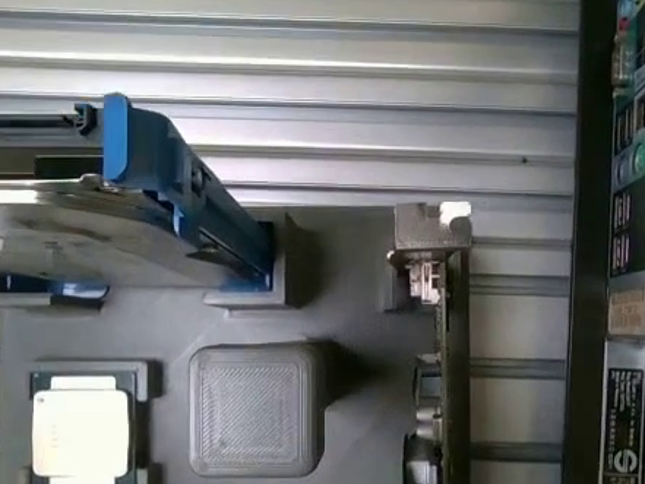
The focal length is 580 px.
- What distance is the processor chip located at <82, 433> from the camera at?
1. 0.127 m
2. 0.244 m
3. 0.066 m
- 2
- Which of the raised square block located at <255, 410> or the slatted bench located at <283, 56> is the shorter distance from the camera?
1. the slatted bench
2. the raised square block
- 2
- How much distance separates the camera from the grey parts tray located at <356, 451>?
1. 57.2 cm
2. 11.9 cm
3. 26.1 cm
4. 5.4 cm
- 3
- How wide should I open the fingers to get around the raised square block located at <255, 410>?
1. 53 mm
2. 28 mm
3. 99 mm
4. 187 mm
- 2
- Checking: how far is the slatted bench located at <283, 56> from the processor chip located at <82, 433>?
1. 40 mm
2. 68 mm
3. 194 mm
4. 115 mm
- 3
